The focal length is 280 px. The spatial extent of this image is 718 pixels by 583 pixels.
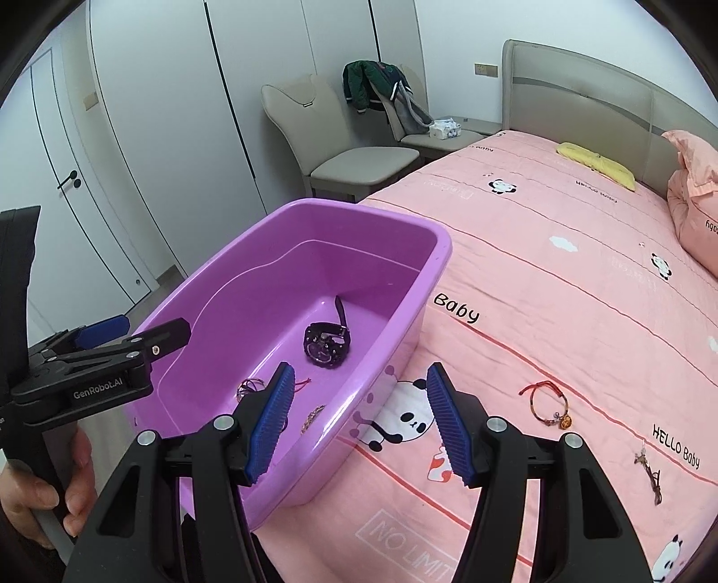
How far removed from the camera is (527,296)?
43.9 centimetres

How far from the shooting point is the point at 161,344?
12.6 centimetres

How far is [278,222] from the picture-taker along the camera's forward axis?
371 mm

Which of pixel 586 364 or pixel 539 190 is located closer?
pixel 586 364

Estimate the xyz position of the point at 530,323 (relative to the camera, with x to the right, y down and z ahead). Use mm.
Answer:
(284, 30, 399)

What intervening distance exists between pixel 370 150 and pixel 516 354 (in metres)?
1.16

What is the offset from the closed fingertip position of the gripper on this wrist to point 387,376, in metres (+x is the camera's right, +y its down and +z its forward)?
(0.028, 0.041, 0.163)

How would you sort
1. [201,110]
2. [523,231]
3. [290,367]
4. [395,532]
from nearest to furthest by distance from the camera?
[290,367] → [395,532] → [523,231] → [201,110]

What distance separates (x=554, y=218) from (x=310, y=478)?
31.84 inches

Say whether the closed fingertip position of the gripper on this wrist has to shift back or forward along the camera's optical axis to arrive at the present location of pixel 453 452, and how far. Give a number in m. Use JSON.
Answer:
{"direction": "back", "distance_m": 0.052}

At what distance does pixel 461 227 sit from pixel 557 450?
0.61 meters

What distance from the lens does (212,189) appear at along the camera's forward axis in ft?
3.40

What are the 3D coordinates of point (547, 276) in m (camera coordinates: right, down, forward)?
(0.378, -0.058, 0.465)

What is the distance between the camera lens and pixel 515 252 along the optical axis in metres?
0.52

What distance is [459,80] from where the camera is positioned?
1396 millimetres

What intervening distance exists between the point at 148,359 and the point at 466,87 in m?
2.22

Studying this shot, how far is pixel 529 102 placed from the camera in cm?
103.7

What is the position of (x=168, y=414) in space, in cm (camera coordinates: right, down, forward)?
(-23.2, 13.1, 25.3)

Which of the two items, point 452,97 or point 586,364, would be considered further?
point 452,97

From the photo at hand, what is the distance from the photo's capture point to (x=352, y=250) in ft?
1.27

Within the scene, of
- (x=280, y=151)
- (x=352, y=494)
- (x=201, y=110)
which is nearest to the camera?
(x=352, y=494)

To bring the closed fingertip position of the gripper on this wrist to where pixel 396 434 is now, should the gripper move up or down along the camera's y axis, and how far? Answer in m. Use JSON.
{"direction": "down", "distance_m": 0.126}

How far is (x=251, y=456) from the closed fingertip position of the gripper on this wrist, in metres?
0.07

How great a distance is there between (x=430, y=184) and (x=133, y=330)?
5.784 feet

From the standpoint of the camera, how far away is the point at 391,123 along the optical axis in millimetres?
1264

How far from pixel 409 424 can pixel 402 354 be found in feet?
0.31

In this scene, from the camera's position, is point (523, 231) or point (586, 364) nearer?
point (586, 364)
